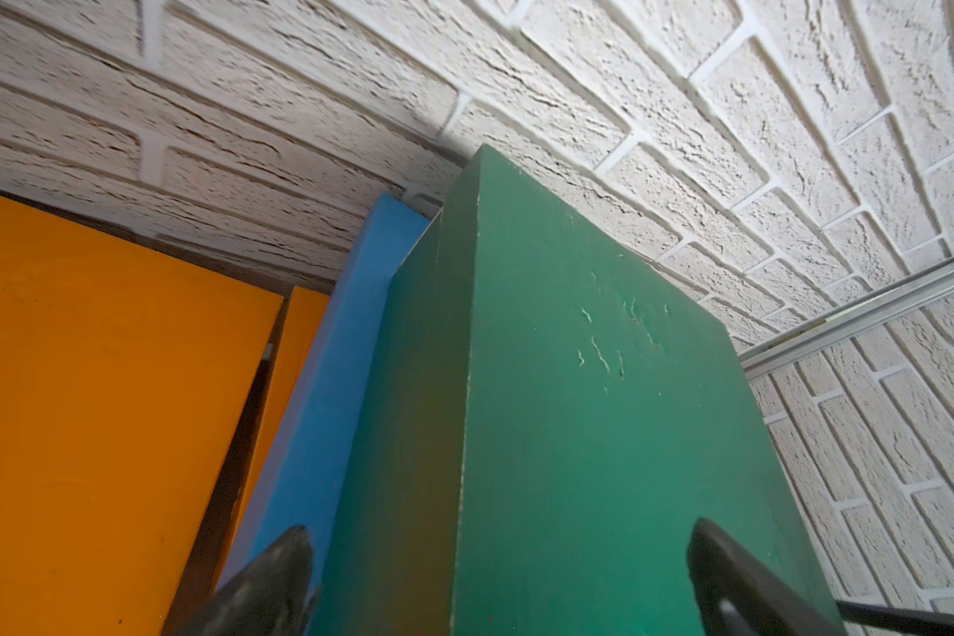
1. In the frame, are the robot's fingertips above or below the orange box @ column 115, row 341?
below
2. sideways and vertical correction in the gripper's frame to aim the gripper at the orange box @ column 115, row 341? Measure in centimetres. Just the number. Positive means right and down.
(-27.1, 4.7)
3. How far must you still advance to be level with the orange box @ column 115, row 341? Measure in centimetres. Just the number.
17.0
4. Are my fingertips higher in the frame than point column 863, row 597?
yes
